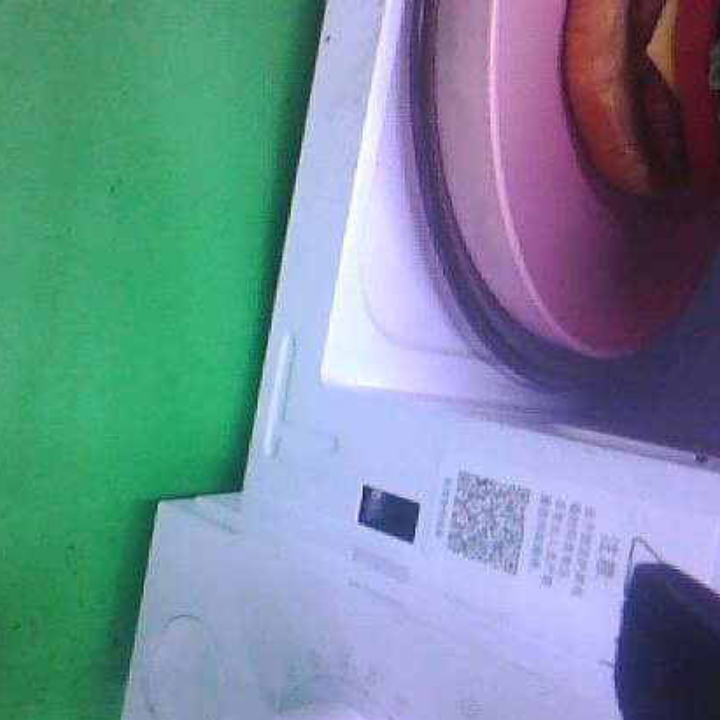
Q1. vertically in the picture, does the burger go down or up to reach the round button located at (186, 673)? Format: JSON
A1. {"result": "down"}

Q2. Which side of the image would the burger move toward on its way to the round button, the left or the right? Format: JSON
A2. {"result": "left"}

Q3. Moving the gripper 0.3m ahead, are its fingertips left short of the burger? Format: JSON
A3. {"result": false}

